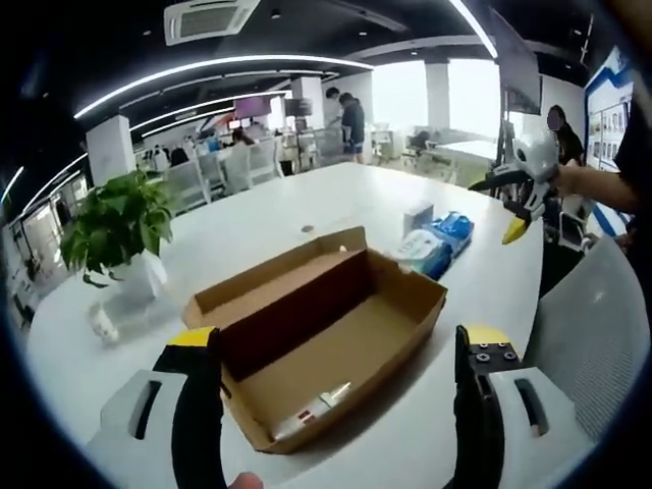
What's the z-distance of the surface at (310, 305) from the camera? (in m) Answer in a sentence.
That's 0.305 m.
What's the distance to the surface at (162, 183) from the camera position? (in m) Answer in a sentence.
It's roughly 0.404 m from the lens.
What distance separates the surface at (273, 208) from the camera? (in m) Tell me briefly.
Estimated at 0.770 m.
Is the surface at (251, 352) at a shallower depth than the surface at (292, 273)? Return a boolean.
true
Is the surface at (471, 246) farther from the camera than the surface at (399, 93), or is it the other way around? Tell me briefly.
Probably the surface at (399, 93).
